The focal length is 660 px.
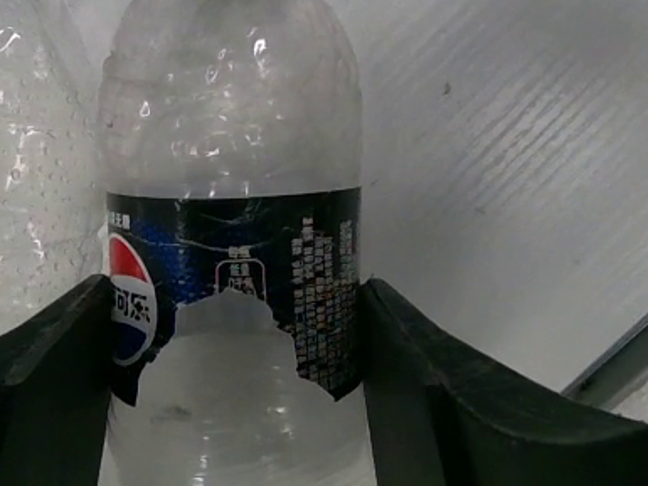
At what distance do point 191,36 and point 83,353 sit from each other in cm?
6.2

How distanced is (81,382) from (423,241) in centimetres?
9.8

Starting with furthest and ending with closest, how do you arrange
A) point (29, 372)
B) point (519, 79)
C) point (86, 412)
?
point (519, 79) → point (86, 412) → point (29, 372)

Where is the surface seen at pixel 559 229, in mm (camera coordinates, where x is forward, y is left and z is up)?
(177, -61, 4)

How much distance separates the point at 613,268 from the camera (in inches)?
7.04

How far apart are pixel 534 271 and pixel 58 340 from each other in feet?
0.409

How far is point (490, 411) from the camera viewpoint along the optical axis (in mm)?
77

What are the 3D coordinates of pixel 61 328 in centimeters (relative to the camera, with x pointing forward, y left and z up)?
(10.6, 4.4, -1.4)

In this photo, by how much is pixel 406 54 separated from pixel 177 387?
3.95 inches

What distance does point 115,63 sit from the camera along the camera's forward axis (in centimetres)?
12.9

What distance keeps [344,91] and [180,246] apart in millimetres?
47

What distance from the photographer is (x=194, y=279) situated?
118 mm

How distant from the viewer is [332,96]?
0.131m

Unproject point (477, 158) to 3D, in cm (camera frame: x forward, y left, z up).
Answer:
(17.4, -3.9, 2.2)

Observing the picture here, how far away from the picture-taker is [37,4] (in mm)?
144

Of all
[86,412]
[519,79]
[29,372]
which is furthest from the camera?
[519,79]

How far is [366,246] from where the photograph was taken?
0.178 m

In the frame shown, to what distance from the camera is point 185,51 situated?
12.2cm

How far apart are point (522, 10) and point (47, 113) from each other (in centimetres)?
11.7

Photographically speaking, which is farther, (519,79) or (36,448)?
(519,79)

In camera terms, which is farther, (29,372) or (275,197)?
(275,197)

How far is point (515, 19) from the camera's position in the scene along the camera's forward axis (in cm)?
16.7

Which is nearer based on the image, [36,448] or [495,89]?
[36,448]
